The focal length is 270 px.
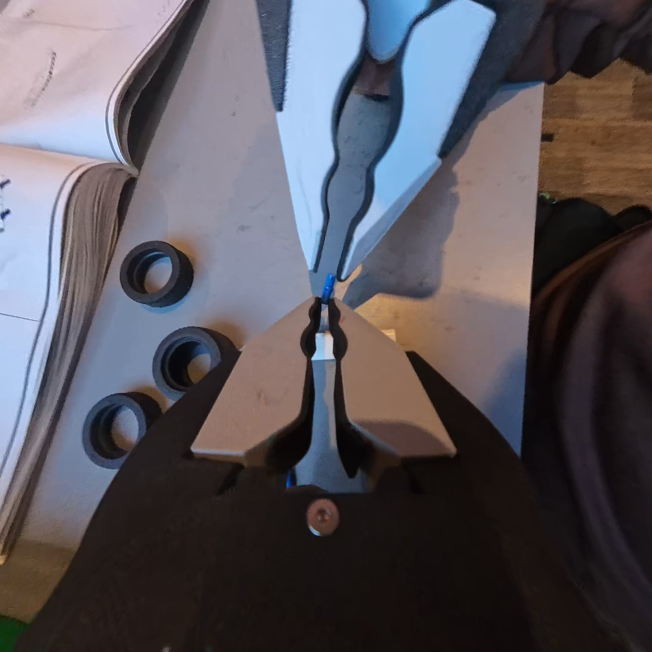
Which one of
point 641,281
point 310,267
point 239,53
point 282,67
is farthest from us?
point 239,53

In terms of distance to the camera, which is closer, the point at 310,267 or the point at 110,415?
the point at 310,267

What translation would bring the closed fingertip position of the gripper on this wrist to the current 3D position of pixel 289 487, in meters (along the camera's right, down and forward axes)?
(-0.021, 0.108, 0.006)

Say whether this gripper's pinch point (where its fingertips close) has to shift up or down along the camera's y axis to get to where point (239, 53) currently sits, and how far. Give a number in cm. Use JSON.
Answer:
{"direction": "up", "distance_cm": 19.6}

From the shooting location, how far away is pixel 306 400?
0.077m

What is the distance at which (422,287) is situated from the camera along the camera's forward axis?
168 mm

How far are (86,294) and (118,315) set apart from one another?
23 mm

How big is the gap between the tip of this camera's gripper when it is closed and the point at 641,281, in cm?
18.3

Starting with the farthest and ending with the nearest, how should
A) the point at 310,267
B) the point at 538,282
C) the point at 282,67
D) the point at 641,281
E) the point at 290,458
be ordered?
the point at 538,282, the point at 641,281, the point at 310,267, the point at 282,67, the point at 290,458

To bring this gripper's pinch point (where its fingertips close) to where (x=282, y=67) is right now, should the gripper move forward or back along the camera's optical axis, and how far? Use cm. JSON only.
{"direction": "back", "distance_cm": 5.6}

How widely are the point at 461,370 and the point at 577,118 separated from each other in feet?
4.024

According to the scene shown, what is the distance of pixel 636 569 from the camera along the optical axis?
14.4 cm

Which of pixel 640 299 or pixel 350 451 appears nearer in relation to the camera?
pixel 350 451

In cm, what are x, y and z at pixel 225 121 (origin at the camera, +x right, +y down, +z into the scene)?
(-7.5, -15.3, 20.4)

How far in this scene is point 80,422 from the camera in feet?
0.584

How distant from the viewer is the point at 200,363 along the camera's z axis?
0.176m

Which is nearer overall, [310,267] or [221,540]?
[221,540]

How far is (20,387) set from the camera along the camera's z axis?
168 mm

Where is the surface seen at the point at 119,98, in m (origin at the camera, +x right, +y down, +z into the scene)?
(-0.135, -0.149, 0.179)

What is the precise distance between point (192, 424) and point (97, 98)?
24.1 cm

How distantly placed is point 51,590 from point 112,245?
218 millimetres

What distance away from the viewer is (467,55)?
92mm

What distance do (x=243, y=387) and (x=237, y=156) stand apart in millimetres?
187

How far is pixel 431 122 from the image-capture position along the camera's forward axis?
0.101 m

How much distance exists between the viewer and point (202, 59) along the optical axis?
216mm

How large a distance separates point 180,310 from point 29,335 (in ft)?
0.288

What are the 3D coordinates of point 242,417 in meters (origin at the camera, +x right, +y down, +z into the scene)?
(-0.022, 0.024, 0.072)
